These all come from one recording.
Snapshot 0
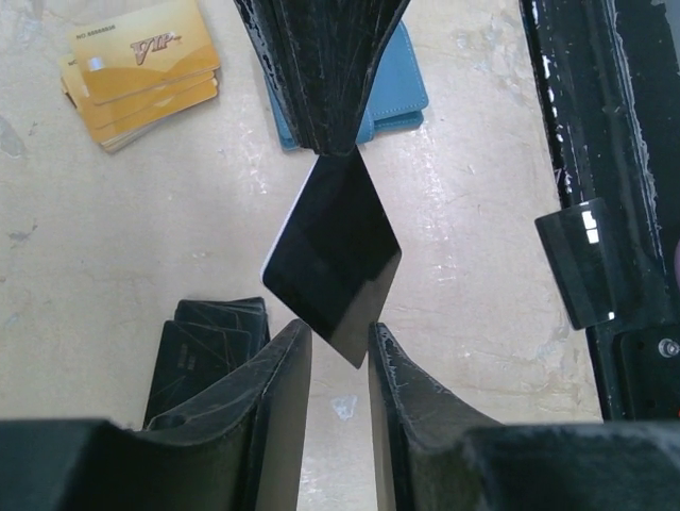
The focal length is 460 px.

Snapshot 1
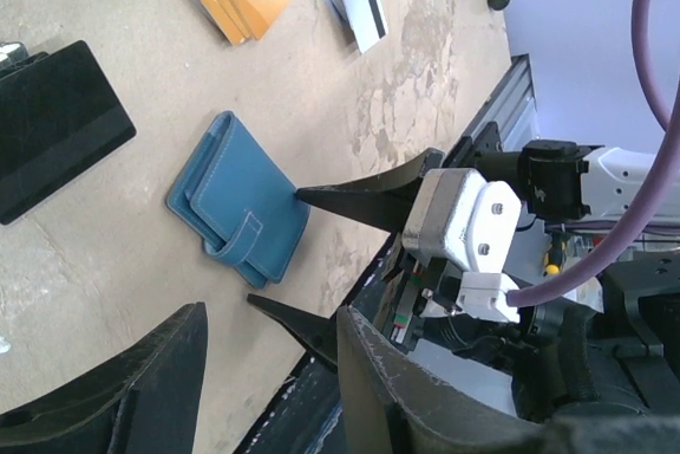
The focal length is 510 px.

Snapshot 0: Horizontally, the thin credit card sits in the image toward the left.
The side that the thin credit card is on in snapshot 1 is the left.
